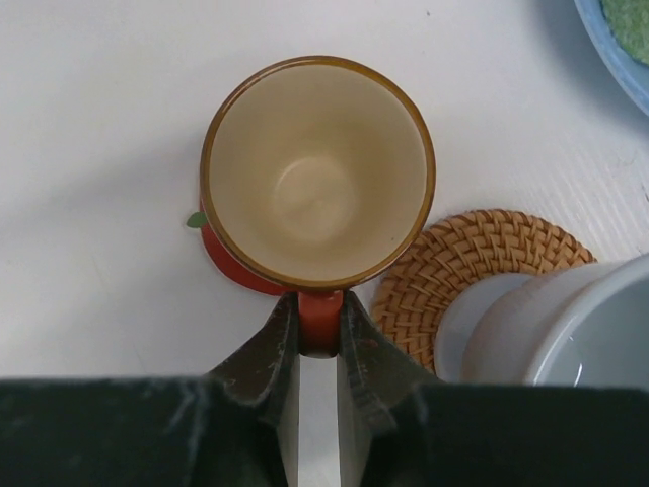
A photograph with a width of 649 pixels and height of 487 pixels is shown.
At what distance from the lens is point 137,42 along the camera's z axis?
183 mm

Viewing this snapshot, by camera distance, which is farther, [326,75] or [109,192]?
[109,192]

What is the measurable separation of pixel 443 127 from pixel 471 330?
0.08 m

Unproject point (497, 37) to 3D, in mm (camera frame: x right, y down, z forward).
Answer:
(74, -88, 186)

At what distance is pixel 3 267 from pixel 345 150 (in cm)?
15.2

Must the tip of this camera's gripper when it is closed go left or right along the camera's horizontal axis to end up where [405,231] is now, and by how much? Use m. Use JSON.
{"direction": "right", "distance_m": 0.023}

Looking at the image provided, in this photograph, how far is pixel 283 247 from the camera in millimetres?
122

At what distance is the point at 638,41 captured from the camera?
17.0 cm

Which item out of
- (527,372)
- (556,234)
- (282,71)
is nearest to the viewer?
(527,372)

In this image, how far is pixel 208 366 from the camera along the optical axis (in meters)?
0.18

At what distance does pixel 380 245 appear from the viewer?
4.67 inches

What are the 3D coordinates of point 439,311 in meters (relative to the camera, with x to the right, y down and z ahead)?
(0.046, 0.027, 0.175)

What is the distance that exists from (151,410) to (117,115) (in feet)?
0.59

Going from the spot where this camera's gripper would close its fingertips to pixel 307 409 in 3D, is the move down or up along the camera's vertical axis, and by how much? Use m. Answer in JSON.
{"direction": "down", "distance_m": 0.049}

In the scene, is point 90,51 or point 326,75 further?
point 90,51

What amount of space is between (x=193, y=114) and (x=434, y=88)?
102 mm

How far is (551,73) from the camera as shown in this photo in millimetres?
186

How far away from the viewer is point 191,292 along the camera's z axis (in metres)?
0.18

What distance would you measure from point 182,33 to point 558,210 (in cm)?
17.5

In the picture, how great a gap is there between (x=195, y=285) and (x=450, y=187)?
0.374ft

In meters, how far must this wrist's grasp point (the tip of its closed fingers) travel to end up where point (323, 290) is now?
0.04

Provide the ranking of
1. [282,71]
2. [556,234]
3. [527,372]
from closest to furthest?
[527,372], [282,71], [556,234]

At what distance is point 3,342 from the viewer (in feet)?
0.58

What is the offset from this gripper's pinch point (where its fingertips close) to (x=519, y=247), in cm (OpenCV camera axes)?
(8.1, -1.8, 2.8)

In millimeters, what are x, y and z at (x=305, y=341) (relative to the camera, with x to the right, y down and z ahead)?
(-5, 28, 125)

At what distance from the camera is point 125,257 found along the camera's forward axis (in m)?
0.18
